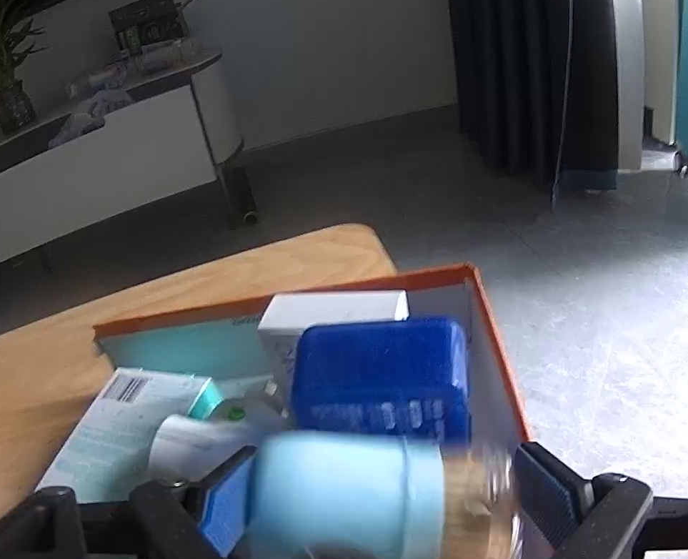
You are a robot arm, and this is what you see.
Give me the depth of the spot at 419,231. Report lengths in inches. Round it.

Its depth is about 46in.

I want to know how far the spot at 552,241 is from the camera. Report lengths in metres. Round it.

Around 1.04m.

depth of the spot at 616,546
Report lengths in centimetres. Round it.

Looks like 6cm.

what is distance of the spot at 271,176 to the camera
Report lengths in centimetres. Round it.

It's about 157cm away.

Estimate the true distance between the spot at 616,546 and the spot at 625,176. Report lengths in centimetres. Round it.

Roughly 140cm.

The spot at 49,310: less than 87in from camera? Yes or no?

Yes.

